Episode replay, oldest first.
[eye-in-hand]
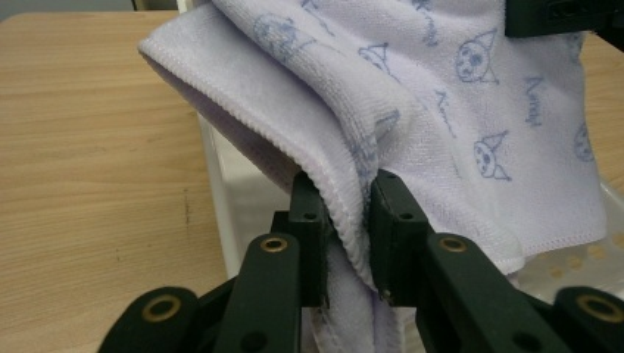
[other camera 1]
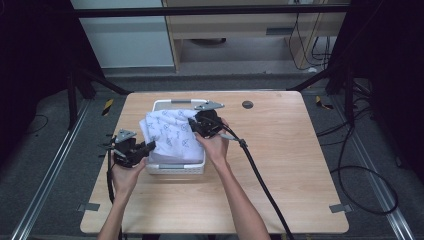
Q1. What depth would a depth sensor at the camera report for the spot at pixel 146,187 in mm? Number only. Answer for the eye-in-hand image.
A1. 229

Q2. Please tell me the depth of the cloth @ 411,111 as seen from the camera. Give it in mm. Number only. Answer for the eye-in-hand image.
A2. 117

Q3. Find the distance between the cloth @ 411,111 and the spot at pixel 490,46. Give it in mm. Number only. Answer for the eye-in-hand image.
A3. 77

